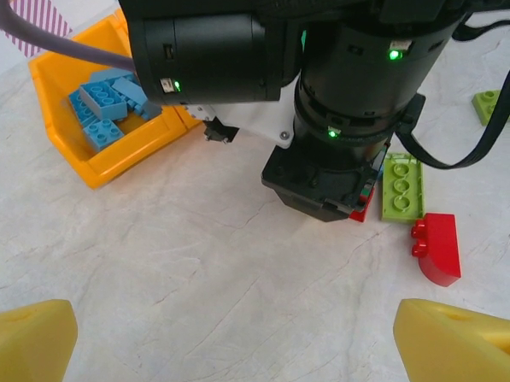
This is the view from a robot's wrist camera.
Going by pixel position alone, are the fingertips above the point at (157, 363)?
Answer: yes
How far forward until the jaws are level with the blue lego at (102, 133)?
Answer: approximately 0.289 m
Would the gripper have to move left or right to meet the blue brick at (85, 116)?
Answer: left
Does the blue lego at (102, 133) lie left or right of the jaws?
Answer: left
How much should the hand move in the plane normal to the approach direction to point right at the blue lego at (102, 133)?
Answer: 0.141 m to the left, 0.032 m down
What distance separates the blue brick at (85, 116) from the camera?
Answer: approximately 0.406 m
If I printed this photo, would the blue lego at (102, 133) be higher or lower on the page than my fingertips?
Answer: higher
